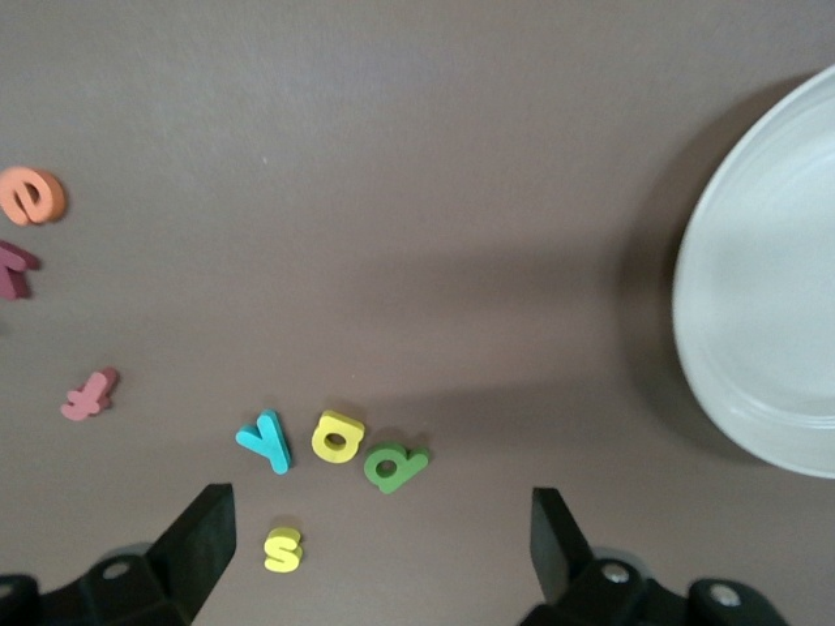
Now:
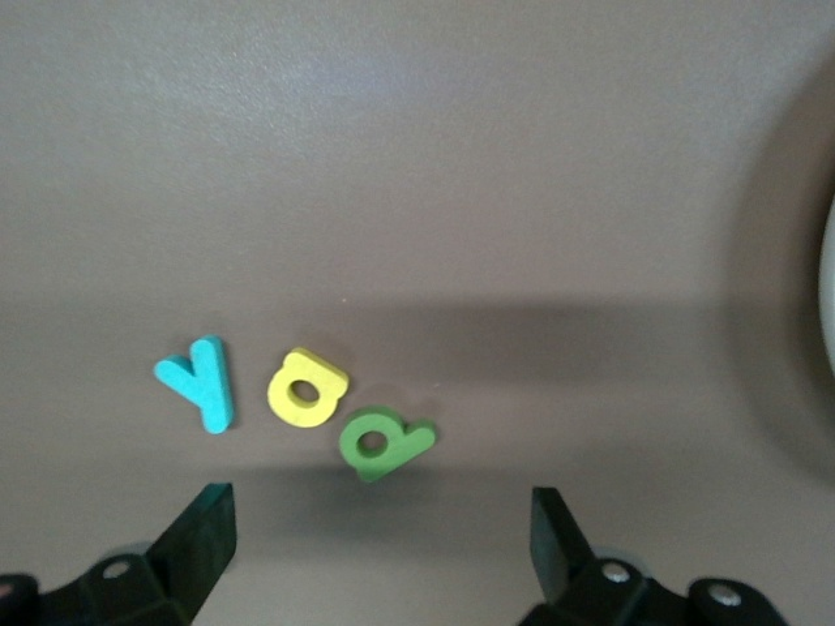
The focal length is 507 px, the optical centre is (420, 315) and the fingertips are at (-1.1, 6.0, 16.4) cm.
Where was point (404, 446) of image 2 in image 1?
[408, 467]
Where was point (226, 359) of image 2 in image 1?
[280, 424]
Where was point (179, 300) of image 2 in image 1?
[244, 390]
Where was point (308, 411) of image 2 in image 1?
[340, 452]
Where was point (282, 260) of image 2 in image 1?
[308, 355]
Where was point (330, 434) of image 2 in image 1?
[357, 465]
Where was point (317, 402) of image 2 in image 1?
[345, 445]
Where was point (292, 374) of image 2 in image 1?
[326, 430]
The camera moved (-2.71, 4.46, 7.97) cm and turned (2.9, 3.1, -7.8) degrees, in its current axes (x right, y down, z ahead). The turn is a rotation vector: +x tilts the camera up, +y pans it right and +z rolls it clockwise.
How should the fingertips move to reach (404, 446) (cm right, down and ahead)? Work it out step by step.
Match in image 1: (408, 467)
Lens distortion: small
Corrected for the turn = (408, 467) rotated by (-2.9, -3.1, 7.8) degrees = (357, 491)
Parallax in x = 357 − 404 = -47 px
Pixels from centre = 357 − 420 = -63 px
Depth = (focal length × move right − pixels from centre × move ahead) ÷ parallax = (507 × (-2.71) − (-63) × 7.97) ÷ (-47) = (-1373.97 − (-502.11)) ÷ (-47) = -871.86 ÷ (-47) = 18.6 cm
Right of the camera = (x − centre x) × depth ÷ focal length = (404 − 420) × 18.6 ÷ 507 = -0.6 cm
Down from the camera = (y − centre y) × depth ÷ focal length = (446 − 315) × 18.6 ÷ 507 = 4.8 cm
Offset = (right, down, depth) − fingertips = (-0.6, 4.8, 18.6) − (-1.1, 6.0, 16.4) = (0.5, -1.2, 2.2) cm
Between the fingers? no
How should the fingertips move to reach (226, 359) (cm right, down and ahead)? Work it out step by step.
Match in image 1: (280, 424)
Lens distortion: small
Corrected for the turn = (280, 424) rotated by (-2.9, -3.1, 7.8) degrees = (232, 431)
Parallax in y = 431 − 359 = 72 px
Pixels from centre = 431 − 315 = 116 px
Depth = (focal length × move down − pixels from centre × move ahead) ÷ parallax = (507 × 4.46 − 116 × 7.97) ÷ 72 = (2261.22 − 924.52) ÷ 72 = 1336.7 ÷ 72 = 18.6 cm
Right of the camera = (x − centre x) × depth ÷ focal length = (226 − 420) × 18.6 ÷ 507 = -7.1 cm
Down from the camera = (y − centre y) × depth ÷ focal length = (359 − 315) × 18.6 ÷ 507 = 1.6 cm
Offset = (right, down, depth) − fingertips = (-7.1, 1.6, 18.6) − (-1.1, 6.0, 16.4) = (-6.0, -4.4, 2.2) cm
Between the fingers? no
